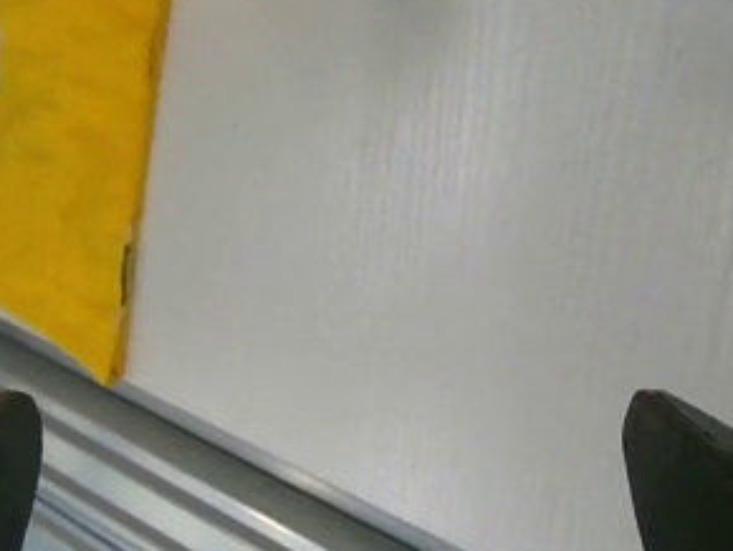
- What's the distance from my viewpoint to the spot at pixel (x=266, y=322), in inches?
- Maybe 14.2 in.
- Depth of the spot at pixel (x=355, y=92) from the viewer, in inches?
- Maybe 12.0 in.
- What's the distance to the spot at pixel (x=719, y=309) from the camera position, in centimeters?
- 26.2 cm or so.
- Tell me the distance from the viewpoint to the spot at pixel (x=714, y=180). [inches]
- Around 9.9 in.
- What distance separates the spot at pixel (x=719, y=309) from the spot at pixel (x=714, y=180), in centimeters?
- Estimated: 3.5 cm.
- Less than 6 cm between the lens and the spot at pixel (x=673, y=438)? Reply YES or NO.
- NO
